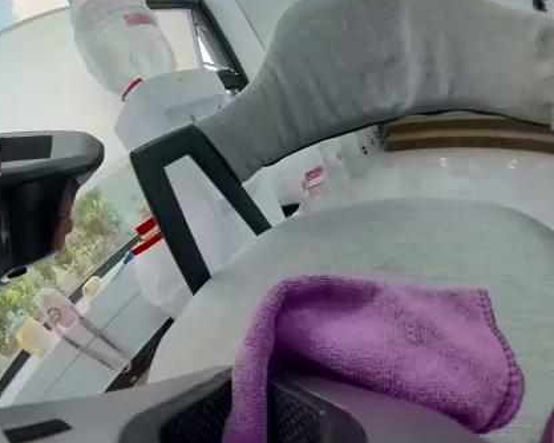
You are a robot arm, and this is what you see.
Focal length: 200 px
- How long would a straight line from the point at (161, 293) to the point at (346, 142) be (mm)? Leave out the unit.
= 1513
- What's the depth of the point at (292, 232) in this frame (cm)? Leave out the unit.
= 30.0
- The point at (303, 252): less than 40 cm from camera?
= Yes
